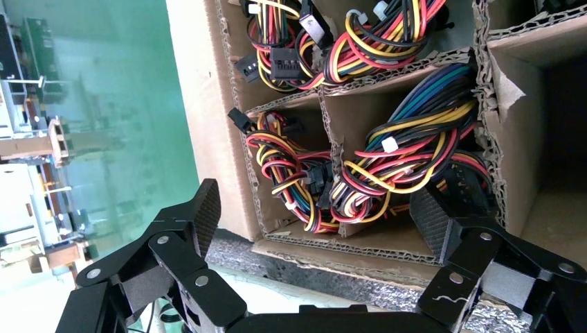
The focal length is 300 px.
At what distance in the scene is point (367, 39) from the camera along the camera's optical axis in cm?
13.1

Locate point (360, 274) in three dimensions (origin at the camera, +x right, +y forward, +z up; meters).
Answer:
(0.036, 0.163, -0.057)

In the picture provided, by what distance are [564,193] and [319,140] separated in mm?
166

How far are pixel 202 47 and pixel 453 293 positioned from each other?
0.805 feet

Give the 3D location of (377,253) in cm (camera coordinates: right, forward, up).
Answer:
(4.6, 16.6, -4.6)

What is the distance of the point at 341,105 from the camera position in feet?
0.587

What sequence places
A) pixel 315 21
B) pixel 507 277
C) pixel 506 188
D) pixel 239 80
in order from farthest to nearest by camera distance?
pixel 239 80, pixel 315 21, pixel 506 188, pixel 507 277

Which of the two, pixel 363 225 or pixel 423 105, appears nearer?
pixel 423 105

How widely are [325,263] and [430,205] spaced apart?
7.5cm

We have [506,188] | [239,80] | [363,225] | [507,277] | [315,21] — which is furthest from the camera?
[239,80]

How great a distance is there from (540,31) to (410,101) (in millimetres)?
49

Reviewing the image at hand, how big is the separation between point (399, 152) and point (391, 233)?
0.241ft

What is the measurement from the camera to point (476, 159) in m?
0.129

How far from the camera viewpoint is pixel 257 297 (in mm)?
229

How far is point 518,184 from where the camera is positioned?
0.144 metres

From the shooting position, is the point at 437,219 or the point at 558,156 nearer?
the point at 437,219

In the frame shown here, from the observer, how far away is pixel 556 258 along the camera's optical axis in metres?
0.097

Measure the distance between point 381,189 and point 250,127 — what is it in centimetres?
9.4

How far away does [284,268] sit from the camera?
9.81 inches

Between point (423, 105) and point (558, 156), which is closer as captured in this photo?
point (423, 105)

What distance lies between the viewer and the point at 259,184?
0.774 feet

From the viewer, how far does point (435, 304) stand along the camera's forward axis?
2.98 inches

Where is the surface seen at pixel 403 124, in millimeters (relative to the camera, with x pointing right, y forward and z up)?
(44, 122, 18)
